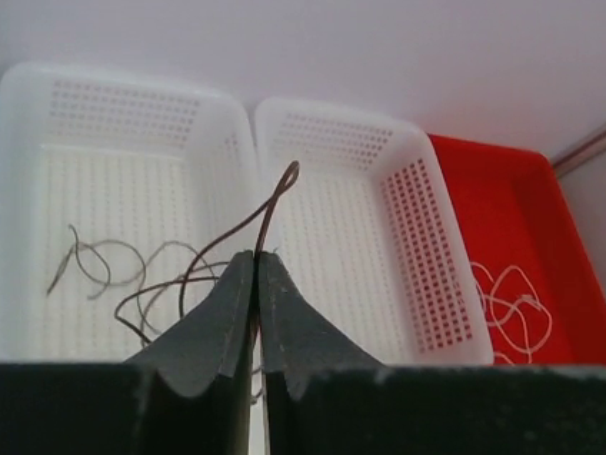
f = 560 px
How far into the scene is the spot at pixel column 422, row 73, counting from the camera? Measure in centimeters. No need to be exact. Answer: 70 cm
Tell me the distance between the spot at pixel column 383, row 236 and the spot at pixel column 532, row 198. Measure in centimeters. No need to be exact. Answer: 33 cm
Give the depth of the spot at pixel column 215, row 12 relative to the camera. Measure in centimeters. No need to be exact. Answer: 54 cm
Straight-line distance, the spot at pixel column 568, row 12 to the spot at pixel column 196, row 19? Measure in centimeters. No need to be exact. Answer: 42 cm
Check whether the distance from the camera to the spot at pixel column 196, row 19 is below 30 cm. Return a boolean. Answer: False
